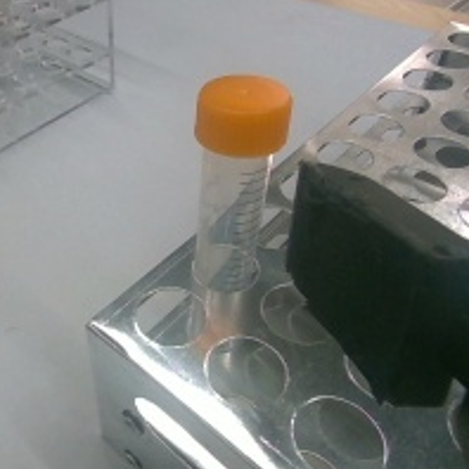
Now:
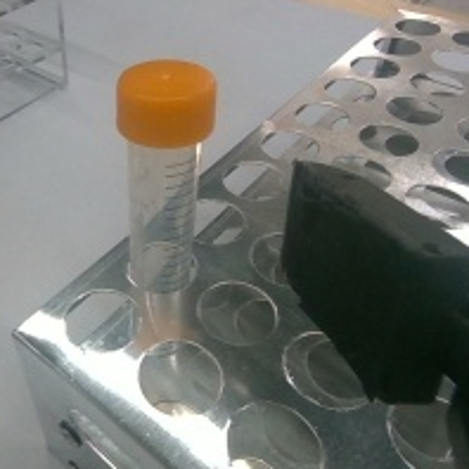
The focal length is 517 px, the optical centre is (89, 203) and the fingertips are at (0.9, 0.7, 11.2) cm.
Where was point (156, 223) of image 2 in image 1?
[223, 227]
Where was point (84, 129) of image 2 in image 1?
[130, 132]
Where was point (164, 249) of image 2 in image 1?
[229, 252]
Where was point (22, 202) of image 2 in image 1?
[73, 203]
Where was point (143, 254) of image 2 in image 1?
[208, 255]
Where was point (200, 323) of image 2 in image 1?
[263, 321]
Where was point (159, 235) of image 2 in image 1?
[225, 238]
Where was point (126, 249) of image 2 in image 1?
[191, 251]
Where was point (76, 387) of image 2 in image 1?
[148, 376]
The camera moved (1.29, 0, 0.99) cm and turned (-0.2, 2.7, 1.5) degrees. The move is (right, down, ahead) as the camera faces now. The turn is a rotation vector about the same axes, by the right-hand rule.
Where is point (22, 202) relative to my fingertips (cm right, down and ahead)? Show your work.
In image 1: (73, 203)
Lens distortion: small
With the camera's turn undone = (73, 203) rotated by (0.2, -2.7, -1.5) degrees = (49, 202)
Parallax in x = 49 - 22 = 27 px
Pixels from centre = 49 - 89 = -40 px
Depth = (focal length × move right - pixels from centre × move ahead) / parallax = (517 × 1.29 - (-40) × 0.99) / 27 = (666.93 - (-39.6)) / 27 = 706.53 / 27 = 26.2 cm
Right of the camera = (x - centre x) × depth / focal length = (22 - 89) × 26.2 / 517 = -3.4 cm
Down from the camera = (y - centre y) × depth / focal length = (202 - 203) × 26.2 / 517 = -0.1 cm
From the fingertips = (right, down, depth) - fingertips = (-3.4, -0.1, 26.2) - (0.9, 0.7, 11.2) = (-4.3, -0.8, 15.0) cm
Between the fingers? no
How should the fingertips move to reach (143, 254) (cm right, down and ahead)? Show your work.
In image 1: (208, 255)
Lens distortion: small
With the camera's turn undone = (208, 255) rotated by (0.2, -2.7, -1.5) degrees = (184, 250)
Parallax in x = 184 - 143 = 41 px
Pixels from centre = 184 - 89 = 95 px
Depth = (focal length × move right - pixels from centre × move ahead) / parallax = (517 × 1.29 - 95 × 0.99) / 41 = (666.93 - 94.05) / 41 = 572.88 / 41 = 14.0 cm
Right of the camera = (x - centre x) × depth / focal length = (143 - 89) × 14.0 / 517 = 1.5 cm
Down from the camera = (y - centre y) × depth / focal length = (254 - 203) × 14.0 / 517 = 1.4 cm
From the fingertips = (right, down, depth) - fingertips = (1.5, 1.4, 14.0) - (0.9, 0.7, 11.2) = (0.6, 0.7, 2.8) cm
Between the fingers? no
